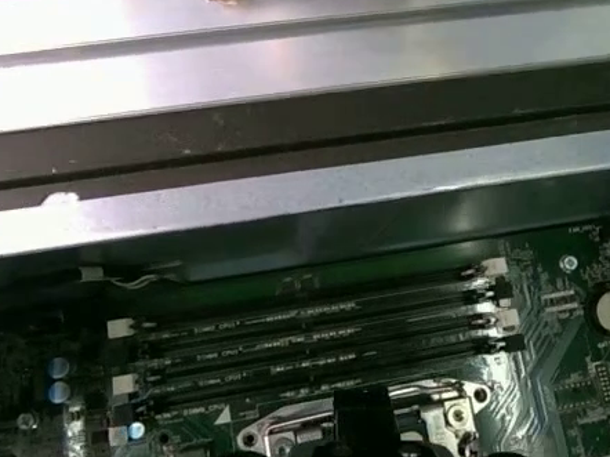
Looking at the point at (244, 20) and the point at (192, 330), the camera sits closer to the point at (192, 330).
The camera is separated from the point at (351, 327) by 8.9in.
Between the point at (469, 366) and the point at (192, 330), the distance is 4.5in.
Looking through the camera, the point at (457, 374) is about 8.8in away.
Between the point at (351, 327) and the point at (520, 370), the distance is 2.9in.
The depth of the point at (91, 286) is 7.9in.
